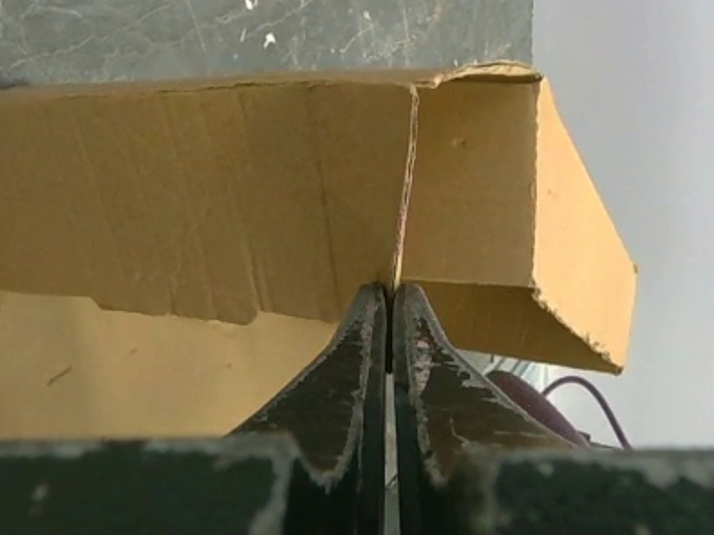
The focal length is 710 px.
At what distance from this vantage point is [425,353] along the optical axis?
0.103m

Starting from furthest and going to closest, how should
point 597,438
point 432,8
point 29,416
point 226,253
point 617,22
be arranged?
point 597,438 > point 617,22 > point 432,8 > point 29,416 > point 226,253

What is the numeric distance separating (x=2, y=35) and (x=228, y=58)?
12.4 centimetres

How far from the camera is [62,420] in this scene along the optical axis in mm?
297

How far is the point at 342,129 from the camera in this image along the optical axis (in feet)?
0.491

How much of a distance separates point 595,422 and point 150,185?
0.862 metres

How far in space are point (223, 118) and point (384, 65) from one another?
0.359m

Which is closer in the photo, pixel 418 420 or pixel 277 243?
pixel 418 420

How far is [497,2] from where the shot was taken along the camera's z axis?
2.249 feet

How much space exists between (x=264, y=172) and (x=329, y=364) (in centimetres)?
7.6

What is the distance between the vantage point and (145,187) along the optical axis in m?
0.187

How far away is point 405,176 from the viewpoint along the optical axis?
0.147 metres

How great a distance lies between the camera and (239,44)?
36.5 centimetres

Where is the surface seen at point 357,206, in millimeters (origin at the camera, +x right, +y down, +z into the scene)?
(0, -14, 156)

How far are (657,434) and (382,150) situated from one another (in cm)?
87.6

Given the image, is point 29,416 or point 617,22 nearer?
point 29,416

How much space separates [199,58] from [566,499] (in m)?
0.340

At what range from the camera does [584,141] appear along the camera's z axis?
834 mm

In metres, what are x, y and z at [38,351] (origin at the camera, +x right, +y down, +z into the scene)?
(-0.123, 0.032, 0.283)

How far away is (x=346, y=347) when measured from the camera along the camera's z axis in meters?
0.107

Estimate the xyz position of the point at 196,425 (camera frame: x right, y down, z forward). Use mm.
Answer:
(-80, 78, 366)

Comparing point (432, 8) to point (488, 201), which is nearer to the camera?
point (488, 201)

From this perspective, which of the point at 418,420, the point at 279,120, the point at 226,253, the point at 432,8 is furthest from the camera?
the point at 432,8
